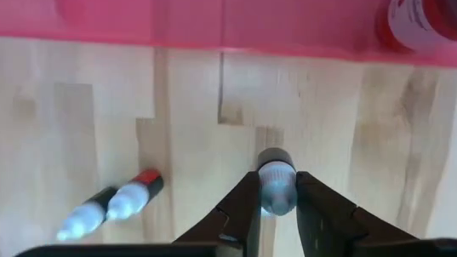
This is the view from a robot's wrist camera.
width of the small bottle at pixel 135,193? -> ~0.7 inches
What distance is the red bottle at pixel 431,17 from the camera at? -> ~3.9 inches
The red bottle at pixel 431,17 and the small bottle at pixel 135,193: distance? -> ~6.6 inches
